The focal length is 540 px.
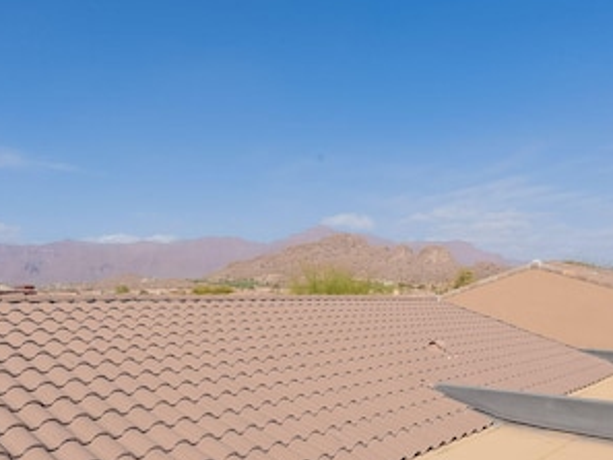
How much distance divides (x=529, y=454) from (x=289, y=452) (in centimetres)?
313

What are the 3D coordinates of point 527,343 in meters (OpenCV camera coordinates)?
(5.11, 2.82, 13.41)

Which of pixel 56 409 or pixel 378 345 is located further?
pixel 378 345

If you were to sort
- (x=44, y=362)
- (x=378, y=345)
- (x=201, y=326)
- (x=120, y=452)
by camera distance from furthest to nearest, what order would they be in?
(x=378, y=345) > (x=201, y=326) > (x=44, y=362) > (x=120, y=452)

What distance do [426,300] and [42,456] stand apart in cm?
1293

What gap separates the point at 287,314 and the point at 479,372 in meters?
3.45

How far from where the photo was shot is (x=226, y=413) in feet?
17.7

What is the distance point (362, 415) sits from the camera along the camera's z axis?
638cm

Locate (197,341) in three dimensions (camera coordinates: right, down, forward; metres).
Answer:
(-1.54, 1.58, 7.23)

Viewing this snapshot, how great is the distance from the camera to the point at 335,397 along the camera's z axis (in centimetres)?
667

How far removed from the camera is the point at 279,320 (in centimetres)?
942

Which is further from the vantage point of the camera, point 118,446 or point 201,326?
point 201,326

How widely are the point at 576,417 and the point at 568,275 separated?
12.9 metres

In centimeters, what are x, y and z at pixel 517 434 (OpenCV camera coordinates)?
(272, 275, 731)

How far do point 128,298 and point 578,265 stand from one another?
20.4m

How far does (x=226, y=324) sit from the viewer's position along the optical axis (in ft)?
27.4

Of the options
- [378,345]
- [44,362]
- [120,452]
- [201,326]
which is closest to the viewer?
[120,452]

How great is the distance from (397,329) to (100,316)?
6.10 m

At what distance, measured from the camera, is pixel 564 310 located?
18399mm

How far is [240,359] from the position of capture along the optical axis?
701 cm

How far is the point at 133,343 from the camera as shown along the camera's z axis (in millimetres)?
6519

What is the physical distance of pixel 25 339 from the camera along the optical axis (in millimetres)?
5664

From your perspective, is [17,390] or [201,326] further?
[201,326]
